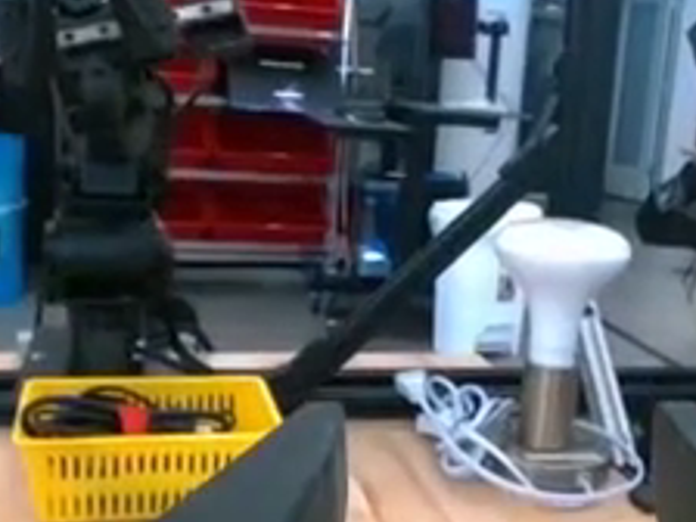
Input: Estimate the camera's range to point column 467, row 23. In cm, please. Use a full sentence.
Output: The range from the camera to point column 467, row 23 is 441 cm.
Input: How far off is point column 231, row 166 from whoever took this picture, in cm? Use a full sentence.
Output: From the lens, point column 231, row 166 is about 429 cm away.
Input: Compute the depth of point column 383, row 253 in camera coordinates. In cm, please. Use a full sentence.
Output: The camera sees point column 383, row 253 at a depth of 437 cm.
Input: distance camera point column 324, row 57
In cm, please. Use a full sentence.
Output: Relative to the camera, point column 324, row 57 sits at a depth of 442 cm.
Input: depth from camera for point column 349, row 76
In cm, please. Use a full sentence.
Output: The camera's distance to point column 349, row 76 comes out to 439 cm.
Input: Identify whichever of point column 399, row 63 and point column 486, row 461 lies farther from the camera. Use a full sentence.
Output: When point column 399, row 63 and point column 486, row 461 are compared by camera distance, the farther is point column 399, row 63.
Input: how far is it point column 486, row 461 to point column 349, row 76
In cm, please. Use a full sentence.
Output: The estimated distance from point column 349, row 76 to point column 486, row 461 is 382 cm.
